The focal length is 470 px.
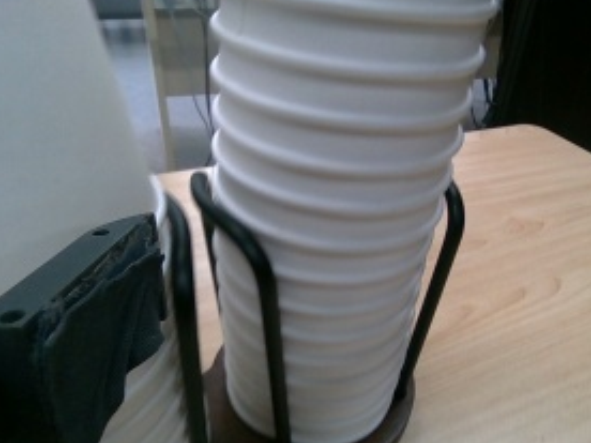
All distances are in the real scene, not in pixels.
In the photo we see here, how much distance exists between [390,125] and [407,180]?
2.1 cm

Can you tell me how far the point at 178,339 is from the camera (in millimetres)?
139

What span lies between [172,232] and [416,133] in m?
0.074

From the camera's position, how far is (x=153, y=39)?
1.438 meters

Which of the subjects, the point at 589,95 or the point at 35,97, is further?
the point at 589,95

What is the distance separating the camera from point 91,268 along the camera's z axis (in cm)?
7.6

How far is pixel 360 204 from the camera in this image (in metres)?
0.138

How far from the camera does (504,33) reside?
1.464 metres

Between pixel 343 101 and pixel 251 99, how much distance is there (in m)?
0.027

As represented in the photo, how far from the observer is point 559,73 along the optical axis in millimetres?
1266

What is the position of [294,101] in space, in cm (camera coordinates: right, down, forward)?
(0.0, -3.2, 12.6)

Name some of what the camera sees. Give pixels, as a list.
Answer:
- black wire holder (268,285)

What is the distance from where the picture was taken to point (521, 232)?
1.236 ft

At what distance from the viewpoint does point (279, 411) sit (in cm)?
19.2

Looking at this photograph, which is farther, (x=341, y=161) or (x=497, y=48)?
(x=497, y=48)

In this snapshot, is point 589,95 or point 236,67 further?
point 589,95

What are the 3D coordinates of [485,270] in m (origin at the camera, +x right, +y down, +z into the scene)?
(0.141, 0.037, 0.334)

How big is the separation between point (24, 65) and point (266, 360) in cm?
12.3
